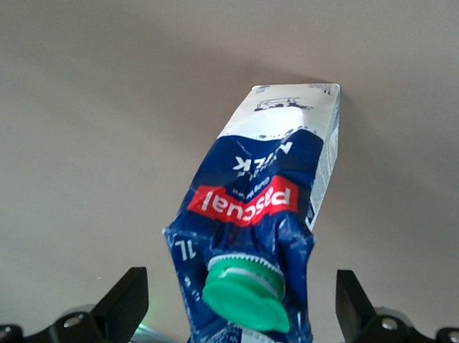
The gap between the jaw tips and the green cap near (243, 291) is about 5.5 cm.
